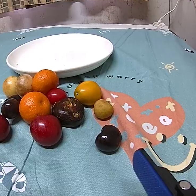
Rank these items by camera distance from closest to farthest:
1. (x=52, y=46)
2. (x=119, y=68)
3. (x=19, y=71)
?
(x=19, y=71), (x=119, y=68), (x=52, y=46)

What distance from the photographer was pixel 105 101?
0.754 feet

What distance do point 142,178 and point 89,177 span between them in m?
0.081

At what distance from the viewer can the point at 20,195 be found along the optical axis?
5.21 inches

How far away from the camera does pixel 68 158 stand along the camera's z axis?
0.178m

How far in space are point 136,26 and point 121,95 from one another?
48.6 cm

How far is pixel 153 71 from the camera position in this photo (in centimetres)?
32.7

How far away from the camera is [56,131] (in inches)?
7.27

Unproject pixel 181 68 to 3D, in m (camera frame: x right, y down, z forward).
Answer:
(0.191, -0.066, 0.336)

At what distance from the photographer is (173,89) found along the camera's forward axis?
0.909 ft

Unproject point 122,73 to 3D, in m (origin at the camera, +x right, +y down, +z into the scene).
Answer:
(0.052, -0.051, 0.338)

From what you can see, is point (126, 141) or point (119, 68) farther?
point (119, 68)

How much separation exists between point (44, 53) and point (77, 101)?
10.12 inches

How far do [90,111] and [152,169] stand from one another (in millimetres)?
166

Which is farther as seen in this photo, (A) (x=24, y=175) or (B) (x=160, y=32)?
(B) (x=160, y=32)

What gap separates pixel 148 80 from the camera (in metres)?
0.305

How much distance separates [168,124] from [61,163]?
151 mm

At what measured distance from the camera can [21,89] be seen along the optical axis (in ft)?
0.822

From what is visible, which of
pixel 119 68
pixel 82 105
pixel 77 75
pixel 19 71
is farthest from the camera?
pixel 119 68

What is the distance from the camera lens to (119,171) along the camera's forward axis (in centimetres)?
16.6

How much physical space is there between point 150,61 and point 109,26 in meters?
0.372

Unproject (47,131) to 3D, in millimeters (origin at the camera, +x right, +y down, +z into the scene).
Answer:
(-57, 38, 179)

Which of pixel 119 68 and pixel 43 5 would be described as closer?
pixel 119 68
